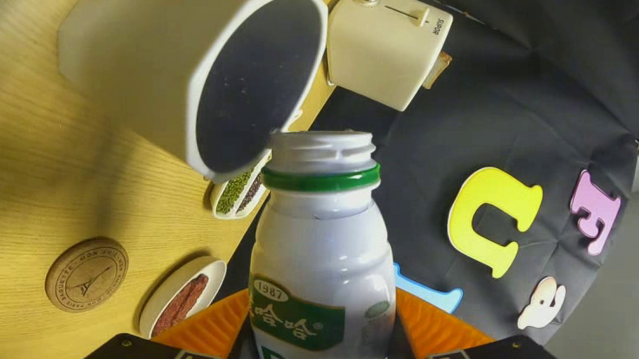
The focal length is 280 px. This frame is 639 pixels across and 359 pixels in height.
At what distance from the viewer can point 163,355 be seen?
2.55 inches

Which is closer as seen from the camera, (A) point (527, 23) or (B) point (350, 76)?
(B) point (350, 76)

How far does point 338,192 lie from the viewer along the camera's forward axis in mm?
84

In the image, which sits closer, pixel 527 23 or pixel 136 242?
pixel 136 242

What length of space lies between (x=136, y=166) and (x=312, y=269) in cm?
20.9

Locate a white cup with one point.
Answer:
(198, 62)

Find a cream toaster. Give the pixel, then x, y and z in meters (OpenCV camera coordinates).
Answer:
(387, 44), at (0.089, -0.205, 0.329)

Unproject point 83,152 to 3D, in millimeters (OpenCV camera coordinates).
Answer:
(-164, -21, 146)

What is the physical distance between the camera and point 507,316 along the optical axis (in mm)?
737

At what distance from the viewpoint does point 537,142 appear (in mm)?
804

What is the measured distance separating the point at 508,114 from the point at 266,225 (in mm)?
1018

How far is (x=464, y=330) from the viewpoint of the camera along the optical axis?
0.290 ft

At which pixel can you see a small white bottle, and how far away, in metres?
[321,261], 0.085 metres

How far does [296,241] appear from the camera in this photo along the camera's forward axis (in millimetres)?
86

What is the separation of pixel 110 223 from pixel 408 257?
730 millimetres

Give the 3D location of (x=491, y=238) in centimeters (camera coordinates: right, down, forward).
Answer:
(54.6, 21.9, 76.8)

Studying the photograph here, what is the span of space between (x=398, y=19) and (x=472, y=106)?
2.033 ft

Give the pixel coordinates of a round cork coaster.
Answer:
[87, 276]

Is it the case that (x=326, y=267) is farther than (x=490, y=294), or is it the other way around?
(x=490, y=294)

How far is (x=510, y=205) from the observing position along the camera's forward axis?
0.782m

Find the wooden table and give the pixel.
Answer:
(16,148)

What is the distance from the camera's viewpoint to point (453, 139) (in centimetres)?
79.1
